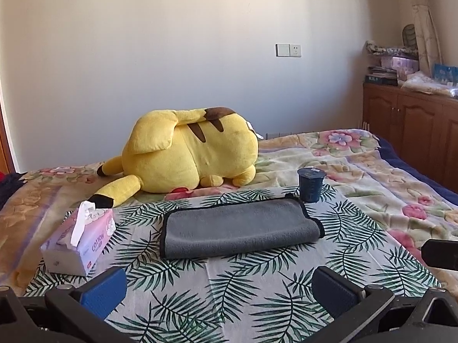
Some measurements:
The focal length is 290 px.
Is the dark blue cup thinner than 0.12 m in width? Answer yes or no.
Yes
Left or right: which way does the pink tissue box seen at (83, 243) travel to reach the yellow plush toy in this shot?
right
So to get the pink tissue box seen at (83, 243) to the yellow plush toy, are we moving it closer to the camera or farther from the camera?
farther
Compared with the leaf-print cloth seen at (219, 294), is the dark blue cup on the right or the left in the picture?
right
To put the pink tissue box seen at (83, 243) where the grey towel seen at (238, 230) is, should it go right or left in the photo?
right
